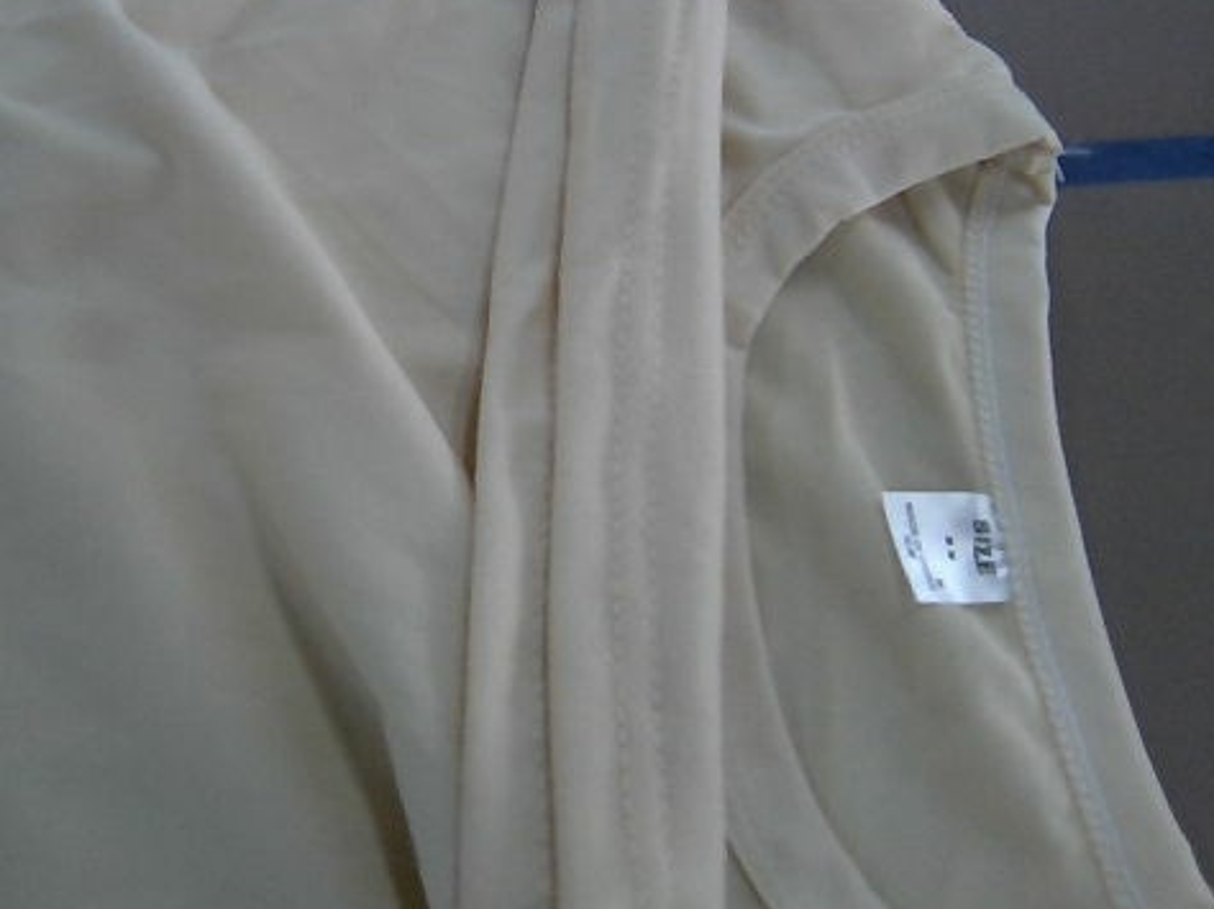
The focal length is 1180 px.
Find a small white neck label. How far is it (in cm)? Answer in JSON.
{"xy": [948, 541], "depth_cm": 21.9}
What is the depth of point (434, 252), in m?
0.23
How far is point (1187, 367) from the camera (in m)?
0.24
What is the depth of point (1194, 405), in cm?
23.4
